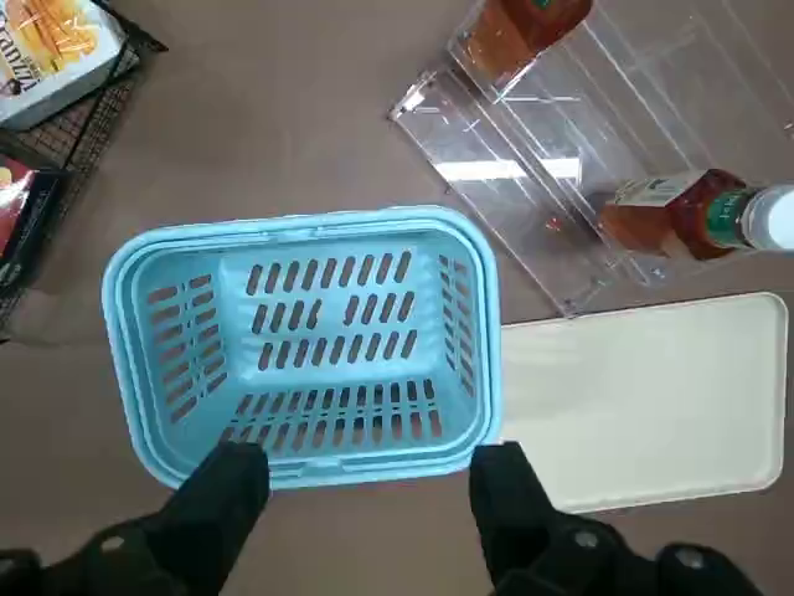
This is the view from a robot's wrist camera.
In reality, the light-blue slotted plastic basket at <331, 340> is 31.9 cm wide.
Judging by eye, the light-blue slotted plastic basket at <331, 340> is 57.8 cm from the camera.
